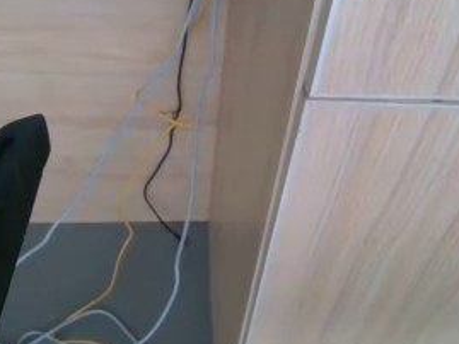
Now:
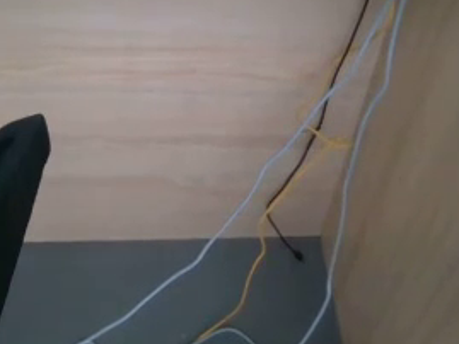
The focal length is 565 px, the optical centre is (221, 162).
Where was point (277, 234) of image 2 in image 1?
[155, 218]
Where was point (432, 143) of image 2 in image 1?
[234, 120]
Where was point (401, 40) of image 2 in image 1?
[226, 18]
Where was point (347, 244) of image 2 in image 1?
[214, 227]
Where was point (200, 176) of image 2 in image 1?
[71, 157]
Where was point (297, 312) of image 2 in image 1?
[170, 295]
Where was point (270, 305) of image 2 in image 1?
[144, 288]
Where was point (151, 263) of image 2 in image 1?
[31, 244]
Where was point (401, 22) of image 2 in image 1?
[226, 1]
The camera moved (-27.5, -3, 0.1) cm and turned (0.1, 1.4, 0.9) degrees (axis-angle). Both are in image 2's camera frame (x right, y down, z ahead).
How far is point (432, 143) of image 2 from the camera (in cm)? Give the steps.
Match in image 1: (234, 120)
Lens distortion: small
Corrected for the turn = (234, 120) rotated by (-0.1, -1.4, -0.9) degrees = (220, 121)
Shift in x = 220 - 432 = -212 px
Pixels from centre = 220 - 221 = -1 px
Depth = (focal length · move right - pixels from centre · move ahead) / shift = (565 · (-27.5) - (-1) · 0.1) / (-212) = (-15537.5 - (-0.1)) / (-212) = -15537.4 / (-212) = 73.3 cm
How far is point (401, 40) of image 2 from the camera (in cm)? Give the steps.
Match in image 1: (226, 18)
Lens distortion: small
Corrected for the turn = (226, 18) rotated by (-0.1, -1.4, -0.9) degrees = (210, 19)
Shift in x = 210 - 401 = -191 px
Pixels from centre = 210 - 221 = -11 px
Depth = (focal length · move right - pixels from centre · move ahead) / shift = (565 · (-27.5) - (-11) · 0.1) / (-191) = (-15537.5 - (-1.1)) / (-191) = -15536.4 / (-191) = 81.3 cm
